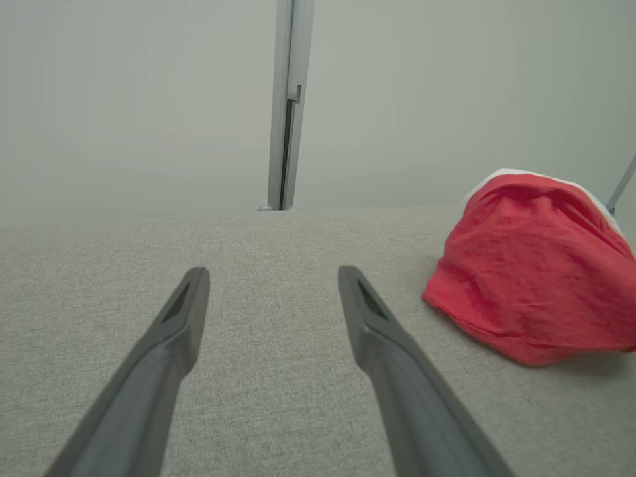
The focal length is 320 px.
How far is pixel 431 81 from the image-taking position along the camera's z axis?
0.733 m

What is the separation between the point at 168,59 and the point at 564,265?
653 mm

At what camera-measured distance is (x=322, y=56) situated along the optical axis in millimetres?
649

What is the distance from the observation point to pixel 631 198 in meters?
1.040

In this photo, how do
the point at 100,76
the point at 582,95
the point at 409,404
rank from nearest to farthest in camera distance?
1. the point at 409,404
2. the point at 100,76
3. the point at 582,95

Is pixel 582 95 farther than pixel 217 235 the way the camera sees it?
Yes

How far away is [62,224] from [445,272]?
0.421 metres

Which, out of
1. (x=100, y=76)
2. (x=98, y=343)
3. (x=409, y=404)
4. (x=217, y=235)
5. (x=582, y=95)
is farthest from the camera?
(x=582, y=95)

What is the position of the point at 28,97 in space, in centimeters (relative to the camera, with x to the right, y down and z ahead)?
(-51.1, -25.2, 51.4)

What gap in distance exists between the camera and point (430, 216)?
48.0 centimetres

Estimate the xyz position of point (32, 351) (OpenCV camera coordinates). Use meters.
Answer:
(-0.189, 0.075, 0.188)

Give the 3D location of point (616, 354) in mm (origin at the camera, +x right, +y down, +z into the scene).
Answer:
(234, 91, 265)

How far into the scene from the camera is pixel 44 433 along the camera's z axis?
0.148m

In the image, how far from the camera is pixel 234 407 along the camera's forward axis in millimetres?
180

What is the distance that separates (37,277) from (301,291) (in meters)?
0.233

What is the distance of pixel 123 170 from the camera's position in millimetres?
630

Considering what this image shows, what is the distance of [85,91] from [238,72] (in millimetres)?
282

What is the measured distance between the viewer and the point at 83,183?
2.010 ft

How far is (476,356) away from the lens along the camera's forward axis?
0.242m

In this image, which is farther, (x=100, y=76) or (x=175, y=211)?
(x=175, y=211)

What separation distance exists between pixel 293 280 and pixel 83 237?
23.9 centimetres

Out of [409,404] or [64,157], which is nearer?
[409,404]

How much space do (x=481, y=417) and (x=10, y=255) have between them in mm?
423
